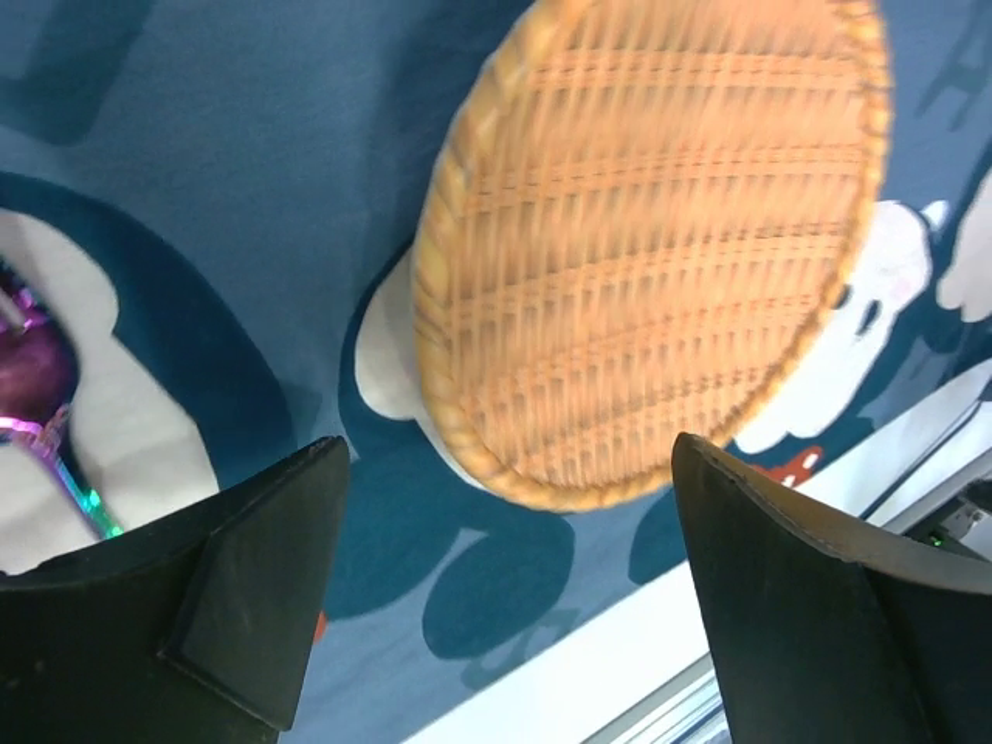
1. For alignment with the iridescent purple metal fork, what lateral step should the arm take in cm?
Left: 9.7 cm.
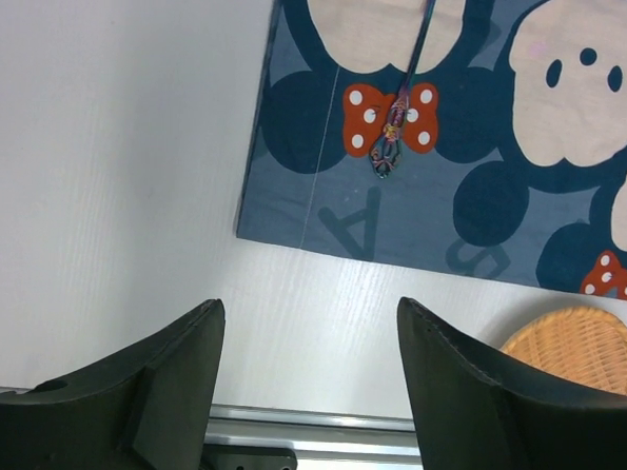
2. For alignment with the round woven plate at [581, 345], what lateral step should the arm take in cm?
Right: 26.0 cm.
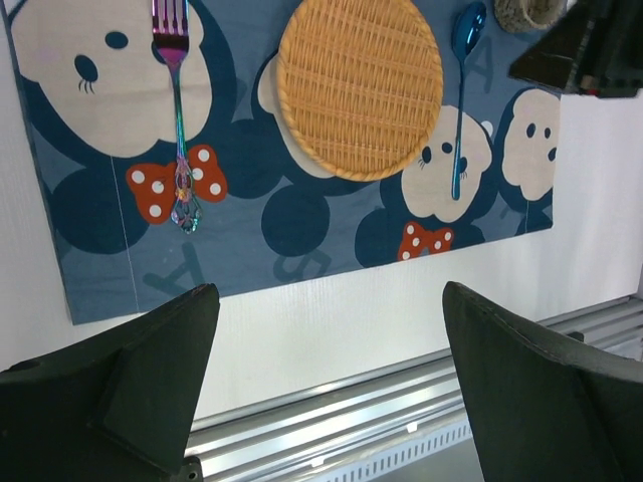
3. For alignment with the speckled cup, what lateral step should the arm take in cm?
Right: 20.1 cm.
